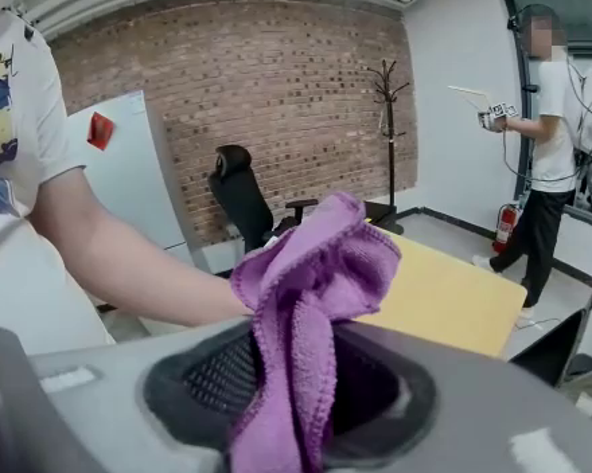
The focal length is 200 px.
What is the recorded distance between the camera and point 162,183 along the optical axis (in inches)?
34.85

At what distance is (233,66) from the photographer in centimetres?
119.7

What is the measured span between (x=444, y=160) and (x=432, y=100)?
0.678 metres

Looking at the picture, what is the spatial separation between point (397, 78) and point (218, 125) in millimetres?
1886

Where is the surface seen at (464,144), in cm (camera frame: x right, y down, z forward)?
(170.8, -89.6, 158.1)

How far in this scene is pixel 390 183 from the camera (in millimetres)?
1879

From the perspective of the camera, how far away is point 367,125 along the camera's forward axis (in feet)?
5.784

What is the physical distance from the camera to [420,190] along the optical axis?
7.541ft

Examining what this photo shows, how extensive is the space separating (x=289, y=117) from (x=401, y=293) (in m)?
1.554

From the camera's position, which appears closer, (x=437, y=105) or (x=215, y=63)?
(x=215, y=63)

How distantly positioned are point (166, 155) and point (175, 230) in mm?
503

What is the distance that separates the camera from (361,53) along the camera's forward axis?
1437 mm

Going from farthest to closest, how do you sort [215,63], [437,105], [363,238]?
1. [437,105]
2. [215,63]
3. [363,238]

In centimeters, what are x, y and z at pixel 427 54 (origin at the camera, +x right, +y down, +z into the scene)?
(139.9, -188.5, 143.7)

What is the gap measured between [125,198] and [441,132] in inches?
108.58

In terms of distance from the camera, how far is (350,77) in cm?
151.3

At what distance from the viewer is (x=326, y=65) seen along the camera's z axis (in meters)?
1.403

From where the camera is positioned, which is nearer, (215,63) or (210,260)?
(215,63)

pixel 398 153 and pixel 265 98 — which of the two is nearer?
pixel 265 98

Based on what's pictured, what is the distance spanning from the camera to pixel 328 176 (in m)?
1.840

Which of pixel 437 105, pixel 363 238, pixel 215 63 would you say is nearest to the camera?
pixel 363 238

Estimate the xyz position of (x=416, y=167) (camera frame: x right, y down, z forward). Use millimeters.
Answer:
(1478, -828, 2196)

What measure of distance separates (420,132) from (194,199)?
249.3cm
